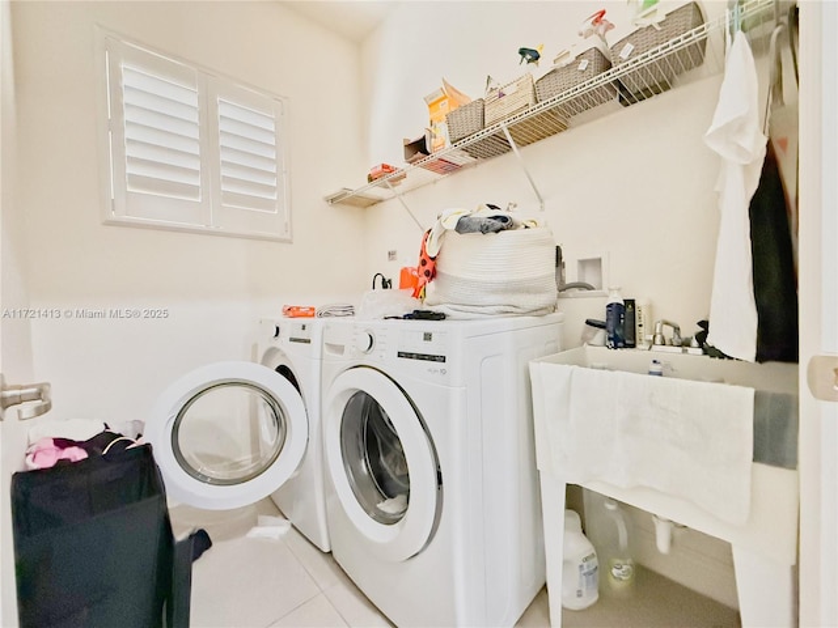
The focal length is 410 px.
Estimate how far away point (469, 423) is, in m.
1.131
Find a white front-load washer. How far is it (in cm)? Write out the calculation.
Location: (305, 376)
Edges: (290, 318), (324, 551)
Apparent size = √((324 − 290)² + (551 − 318)²) = 235 px
True size ≈ 95.9 cm
Distance = focal length × true size ÷ apparent size = 410 × 95.9 ÷ 235 = 167.3 cm
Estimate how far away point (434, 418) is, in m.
1.146
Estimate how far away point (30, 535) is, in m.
1.005
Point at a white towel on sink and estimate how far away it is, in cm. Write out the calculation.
Location: (651, 433)
Edges: (538, 402), (750, 465)
Apparent size = √((750 − 538)² + (465 − 402)²) = 221 px
True size ≈ 57.5 cm
Distance = focal length × true size ÷ apparent size = 410 × 57.5 ÷ 221 = 106.7 cm
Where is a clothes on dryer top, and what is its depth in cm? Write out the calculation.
Location: (474, 224)
Edges: (428, 233), (536, 219)
Apparent size = √((536 − 428)² + (233 − 219)²) = 109 px
True size ≈ 36.5 cm
Distance = focal length × true size ÷ apparent size = 410 × 36.5 ÷ 109 = 137.3 cm
